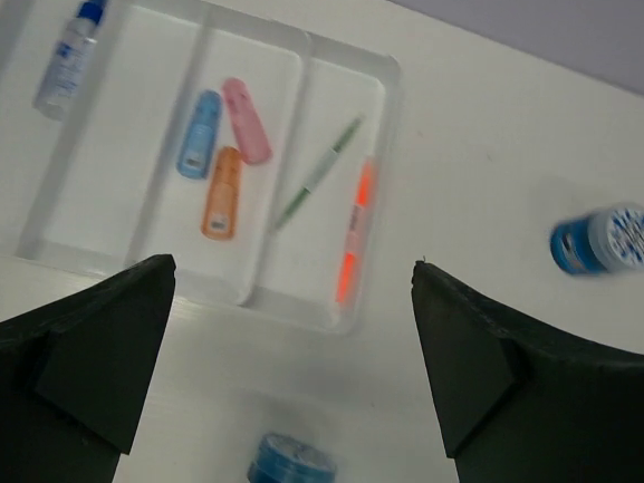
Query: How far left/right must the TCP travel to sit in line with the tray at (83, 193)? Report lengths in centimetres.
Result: left by 18.9 centimetres
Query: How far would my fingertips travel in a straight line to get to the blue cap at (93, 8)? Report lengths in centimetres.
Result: around 38.1 centimetres
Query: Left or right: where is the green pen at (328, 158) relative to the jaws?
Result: right
